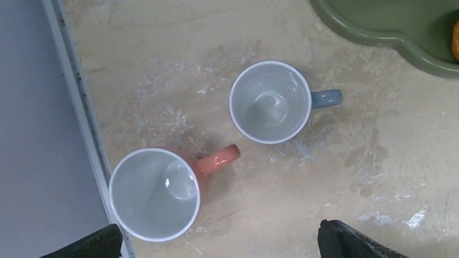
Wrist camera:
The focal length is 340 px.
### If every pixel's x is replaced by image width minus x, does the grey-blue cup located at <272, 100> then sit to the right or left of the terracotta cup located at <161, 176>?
Left.

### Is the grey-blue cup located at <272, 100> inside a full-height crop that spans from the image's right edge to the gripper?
Yes.

